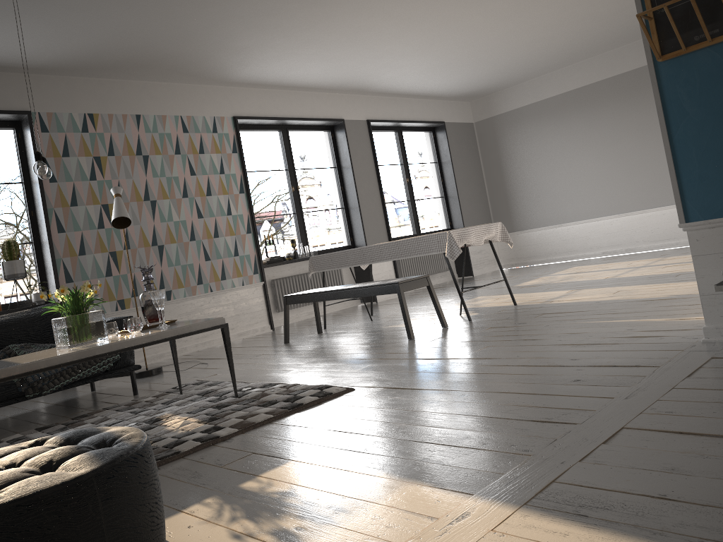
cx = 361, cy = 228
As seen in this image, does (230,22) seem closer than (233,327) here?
Yes

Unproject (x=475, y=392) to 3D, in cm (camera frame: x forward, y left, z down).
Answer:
(293, -53, 77)

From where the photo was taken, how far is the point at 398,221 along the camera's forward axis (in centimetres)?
5527

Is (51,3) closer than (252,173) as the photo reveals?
Yes

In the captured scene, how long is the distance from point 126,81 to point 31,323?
3.05 m

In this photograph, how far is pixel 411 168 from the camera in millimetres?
57610

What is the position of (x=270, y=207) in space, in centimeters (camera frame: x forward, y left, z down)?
(4596, 668, -151)

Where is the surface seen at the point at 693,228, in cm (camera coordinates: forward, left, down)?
(306, -163, 0)

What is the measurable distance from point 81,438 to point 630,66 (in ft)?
29.8

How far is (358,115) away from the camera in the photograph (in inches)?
357

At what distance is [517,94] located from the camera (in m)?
10.4

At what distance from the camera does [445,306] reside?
21.9ft

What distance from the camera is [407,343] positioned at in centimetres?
472

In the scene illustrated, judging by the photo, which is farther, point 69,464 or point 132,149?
point 132,149

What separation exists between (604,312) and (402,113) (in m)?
5.89

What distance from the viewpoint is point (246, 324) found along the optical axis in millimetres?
7239

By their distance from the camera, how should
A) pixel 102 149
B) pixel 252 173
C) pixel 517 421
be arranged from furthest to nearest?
pixel 252 173 > pixel 102 149 > pixel 517 421

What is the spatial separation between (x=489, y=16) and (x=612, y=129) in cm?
357

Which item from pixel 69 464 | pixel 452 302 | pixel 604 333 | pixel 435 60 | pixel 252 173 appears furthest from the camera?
pixel 252 173

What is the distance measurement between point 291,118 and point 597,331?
5.31 meters

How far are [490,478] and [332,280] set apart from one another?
21.8 feet

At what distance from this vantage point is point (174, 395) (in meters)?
4.22

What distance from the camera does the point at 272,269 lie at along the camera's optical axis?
26.1 feet
